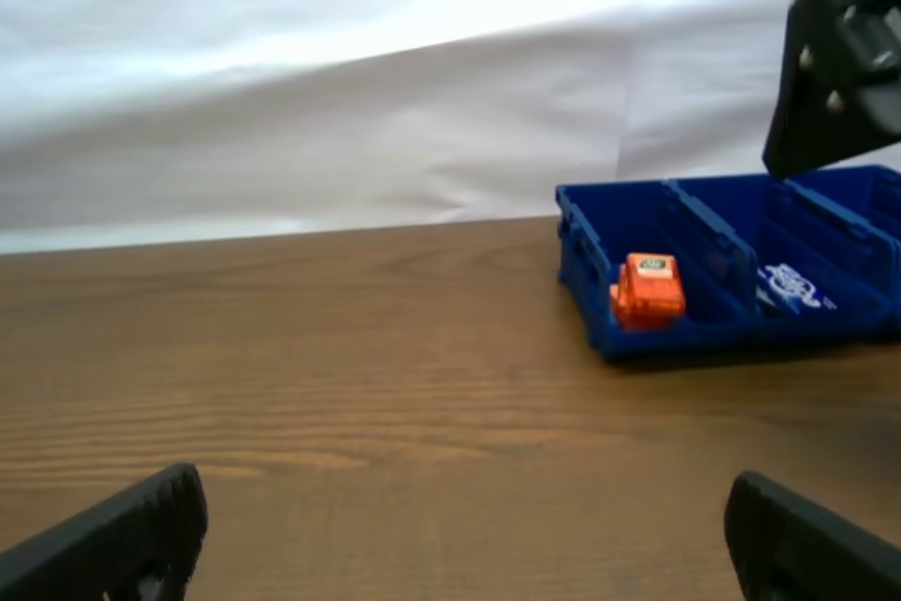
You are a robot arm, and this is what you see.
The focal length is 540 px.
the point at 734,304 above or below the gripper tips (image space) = Above.
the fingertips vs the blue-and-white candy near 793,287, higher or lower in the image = Lower.
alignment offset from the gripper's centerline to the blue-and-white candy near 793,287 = 24.5 centimeters right and 10.4 centimeters down.
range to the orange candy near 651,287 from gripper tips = 33.6 centimeters.
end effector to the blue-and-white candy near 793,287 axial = 32.7 centimeters.
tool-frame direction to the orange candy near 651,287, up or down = Down.
